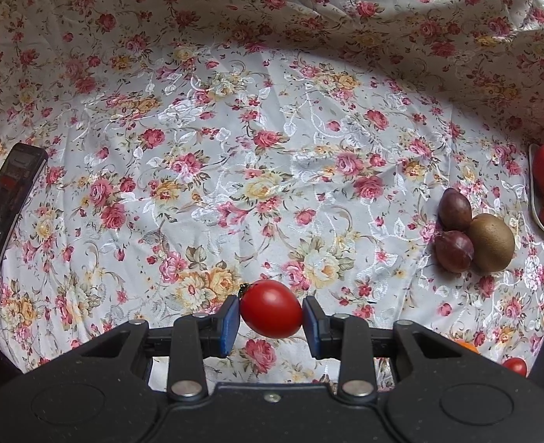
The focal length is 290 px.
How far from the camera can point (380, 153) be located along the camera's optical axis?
263 millimetres

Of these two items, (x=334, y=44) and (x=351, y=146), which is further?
(x=334, y=44)

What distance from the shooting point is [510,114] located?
27.9 centimetres

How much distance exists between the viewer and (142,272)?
22.0cm

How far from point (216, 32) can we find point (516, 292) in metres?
0.462

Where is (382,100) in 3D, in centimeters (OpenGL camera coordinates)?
(12.3, 13.6, -29.0)

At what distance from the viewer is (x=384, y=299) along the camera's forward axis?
0.220m

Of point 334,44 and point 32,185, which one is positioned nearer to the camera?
point 32,185

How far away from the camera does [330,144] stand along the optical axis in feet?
0.870

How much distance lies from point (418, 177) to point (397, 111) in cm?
8.5

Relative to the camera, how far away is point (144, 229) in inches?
9.04

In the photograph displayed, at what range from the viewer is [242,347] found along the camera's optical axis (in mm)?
204

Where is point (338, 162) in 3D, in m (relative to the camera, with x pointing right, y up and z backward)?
(0.060, 0.054, -0.258)

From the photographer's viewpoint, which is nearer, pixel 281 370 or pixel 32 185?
pixel 281 370

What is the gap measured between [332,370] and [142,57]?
39.4cm

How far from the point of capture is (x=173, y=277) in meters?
0.220

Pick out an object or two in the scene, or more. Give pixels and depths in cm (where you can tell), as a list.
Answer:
- red tomato (271, 310): 13.0 cm
- dark phone (5, 207)

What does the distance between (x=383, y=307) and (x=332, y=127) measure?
0.174 m
